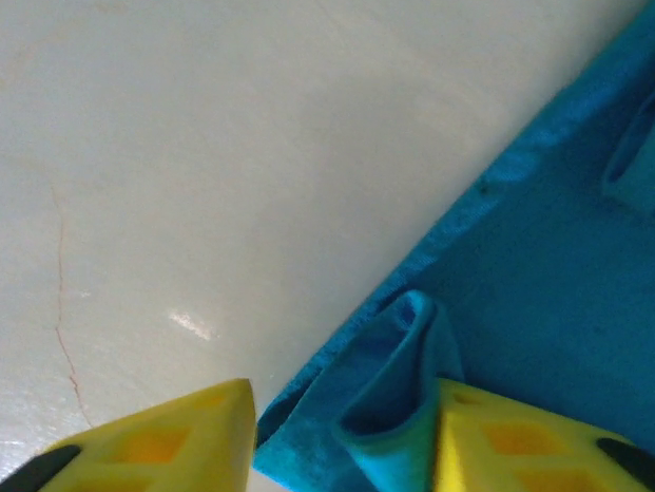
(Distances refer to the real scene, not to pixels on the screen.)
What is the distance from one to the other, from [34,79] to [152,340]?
7.6 centimetres

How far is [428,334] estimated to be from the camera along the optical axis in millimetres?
90

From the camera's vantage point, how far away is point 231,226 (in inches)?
4.42

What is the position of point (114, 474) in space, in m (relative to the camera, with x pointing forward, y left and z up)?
(0.059, 0.030, -0.033)

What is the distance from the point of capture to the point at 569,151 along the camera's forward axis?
98mm

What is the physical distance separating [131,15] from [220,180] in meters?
0.044

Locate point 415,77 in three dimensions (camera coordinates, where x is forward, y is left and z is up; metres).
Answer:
(0.099, -0.021, 0.040)

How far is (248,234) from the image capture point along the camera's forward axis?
11.3 centimetres

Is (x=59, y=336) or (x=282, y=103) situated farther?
(x=59, y=336)

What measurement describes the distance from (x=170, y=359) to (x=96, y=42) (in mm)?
88

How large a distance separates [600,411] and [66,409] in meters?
0.163

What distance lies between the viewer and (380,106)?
101mm

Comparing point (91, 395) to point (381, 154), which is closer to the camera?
point (381, 154)

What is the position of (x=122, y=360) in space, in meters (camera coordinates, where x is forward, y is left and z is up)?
(0.127, 0.063, -0.035)

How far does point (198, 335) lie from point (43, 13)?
9.1 centimetres

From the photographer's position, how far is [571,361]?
0.373 feet

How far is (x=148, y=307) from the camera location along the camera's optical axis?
121 millimetres

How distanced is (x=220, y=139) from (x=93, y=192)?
0.039 meters

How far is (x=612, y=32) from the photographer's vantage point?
0.093 m

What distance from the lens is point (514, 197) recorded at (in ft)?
0.335

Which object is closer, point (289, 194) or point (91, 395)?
point (289, 194)
